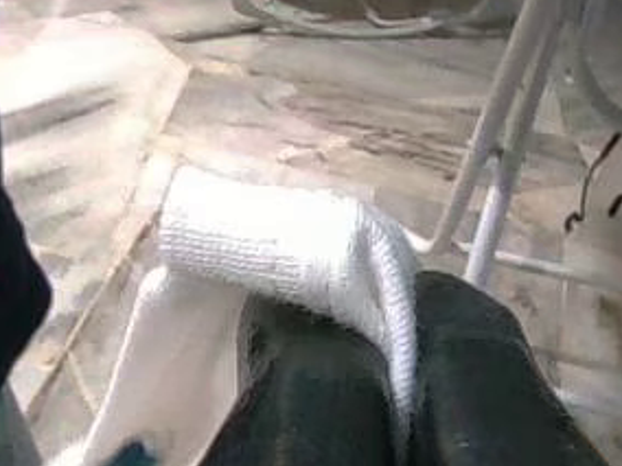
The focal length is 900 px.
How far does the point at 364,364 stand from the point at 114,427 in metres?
0.059

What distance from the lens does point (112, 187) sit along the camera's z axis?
1.402 metres

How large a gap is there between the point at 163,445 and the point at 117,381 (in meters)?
0.011

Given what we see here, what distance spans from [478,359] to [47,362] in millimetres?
1090

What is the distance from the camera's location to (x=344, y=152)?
5.126 ft

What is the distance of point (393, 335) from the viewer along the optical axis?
7.4 centimetres

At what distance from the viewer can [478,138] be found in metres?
0.908

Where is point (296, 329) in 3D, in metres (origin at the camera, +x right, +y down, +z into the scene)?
(-0.001, 0.008, 0.077)

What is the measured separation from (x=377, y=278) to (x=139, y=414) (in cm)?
5.1

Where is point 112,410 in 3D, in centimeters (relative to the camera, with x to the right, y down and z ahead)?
(-2.6, 2.4, 11.9)

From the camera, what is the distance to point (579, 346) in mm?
1236

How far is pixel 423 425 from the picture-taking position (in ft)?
0.218

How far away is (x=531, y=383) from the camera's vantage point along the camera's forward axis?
0.068m

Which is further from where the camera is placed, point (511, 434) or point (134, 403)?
point (134, 403)

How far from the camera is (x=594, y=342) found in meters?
1.249

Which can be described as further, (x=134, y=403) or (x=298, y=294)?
(x=134, y=403)

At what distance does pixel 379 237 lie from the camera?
80mm

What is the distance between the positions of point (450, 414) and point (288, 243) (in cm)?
2.4

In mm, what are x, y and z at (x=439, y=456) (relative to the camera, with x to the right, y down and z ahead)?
(9, 16, 63)

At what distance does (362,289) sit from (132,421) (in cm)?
5.2
